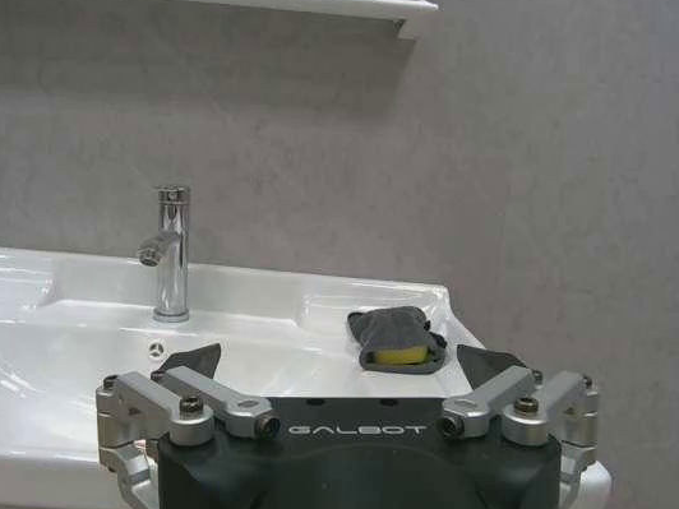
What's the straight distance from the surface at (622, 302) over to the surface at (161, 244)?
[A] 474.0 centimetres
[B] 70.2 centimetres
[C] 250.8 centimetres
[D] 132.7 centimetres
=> B
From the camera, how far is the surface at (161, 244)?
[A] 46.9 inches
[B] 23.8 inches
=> B
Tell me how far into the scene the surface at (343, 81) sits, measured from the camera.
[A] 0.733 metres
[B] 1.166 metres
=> A
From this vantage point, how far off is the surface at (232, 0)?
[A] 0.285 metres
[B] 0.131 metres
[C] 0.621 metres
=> C
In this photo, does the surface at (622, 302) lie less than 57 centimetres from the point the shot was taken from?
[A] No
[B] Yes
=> A
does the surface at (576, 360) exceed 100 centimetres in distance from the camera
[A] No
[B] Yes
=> A
